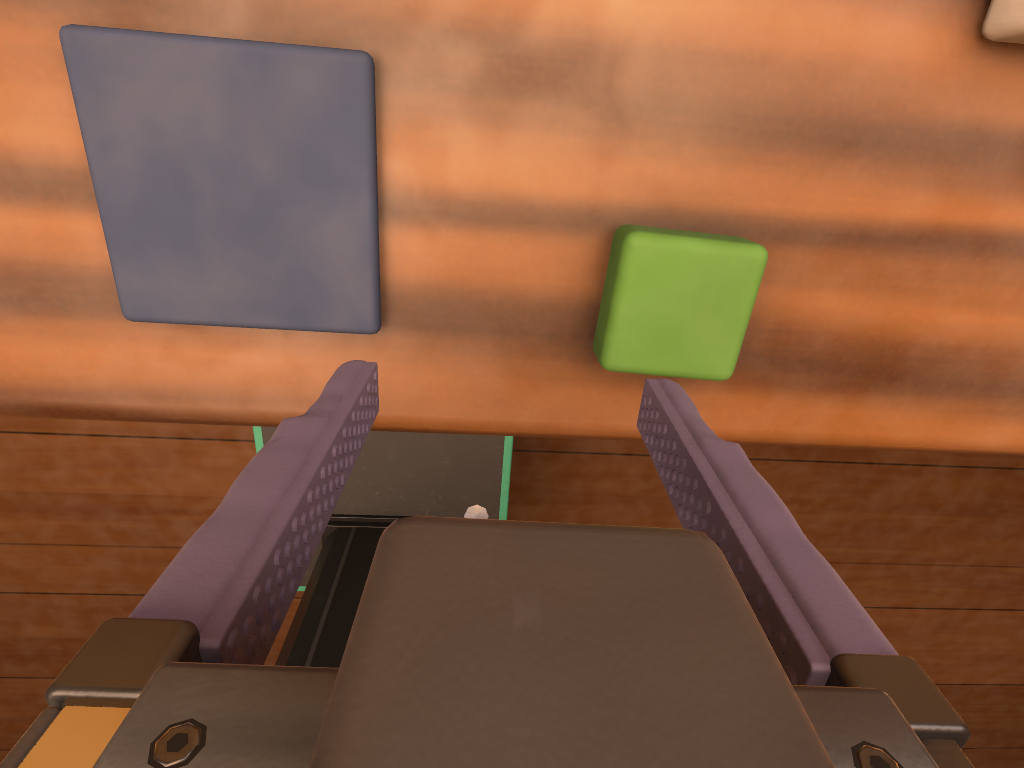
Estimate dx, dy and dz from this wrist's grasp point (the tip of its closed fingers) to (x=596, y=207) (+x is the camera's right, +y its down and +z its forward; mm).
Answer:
(33, -71, 41)

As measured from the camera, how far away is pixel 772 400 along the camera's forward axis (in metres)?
0.248

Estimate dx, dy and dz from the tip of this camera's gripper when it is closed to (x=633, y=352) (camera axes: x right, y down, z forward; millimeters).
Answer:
(47, -15, 41)

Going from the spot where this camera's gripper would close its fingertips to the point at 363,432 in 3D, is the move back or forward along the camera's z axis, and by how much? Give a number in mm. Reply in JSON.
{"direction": "back", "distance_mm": 21}

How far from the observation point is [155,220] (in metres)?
0.197

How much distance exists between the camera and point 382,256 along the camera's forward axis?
214mm

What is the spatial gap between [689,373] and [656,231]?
0.186 feet

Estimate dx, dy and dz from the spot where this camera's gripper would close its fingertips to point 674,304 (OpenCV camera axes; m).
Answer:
(0.061, -0.033, 0.034)

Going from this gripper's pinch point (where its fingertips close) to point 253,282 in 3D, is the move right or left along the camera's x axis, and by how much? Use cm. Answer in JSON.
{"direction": "left", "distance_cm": 9.8}

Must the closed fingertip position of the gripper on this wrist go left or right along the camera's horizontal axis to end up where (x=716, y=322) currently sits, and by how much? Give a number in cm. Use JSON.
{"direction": "right", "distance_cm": 7.8}

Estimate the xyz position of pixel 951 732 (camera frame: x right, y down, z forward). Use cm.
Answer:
(5.4, 4.3, 6.7)

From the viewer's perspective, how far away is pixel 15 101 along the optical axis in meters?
0.187

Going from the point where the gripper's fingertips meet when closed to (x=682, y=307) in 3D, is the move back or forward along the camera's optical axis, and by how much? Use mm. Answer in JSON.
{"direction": "forward", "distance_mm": 34}

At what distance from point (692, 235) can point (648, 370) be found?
2.07 inches

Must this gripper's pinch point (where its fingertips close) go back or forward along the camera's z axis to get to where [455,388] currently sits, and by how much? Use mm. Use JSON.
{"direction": "forward", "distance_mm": 70}

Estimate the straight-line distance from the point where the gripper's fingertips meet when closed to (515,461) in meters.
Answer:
0.992

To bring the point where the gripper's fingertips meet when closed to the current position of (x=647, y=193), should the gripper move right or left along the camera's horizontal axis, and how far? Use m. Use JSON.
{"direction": "right", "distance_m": 0.052}

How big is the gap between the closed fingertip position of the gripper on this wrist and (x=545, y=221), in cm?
8.0

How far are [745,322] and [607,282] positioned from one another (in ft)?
0.178

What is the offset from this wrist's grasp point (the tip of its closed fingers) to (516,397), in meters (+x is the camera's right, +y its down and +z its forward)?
(0.002, 0.003, 0.073)
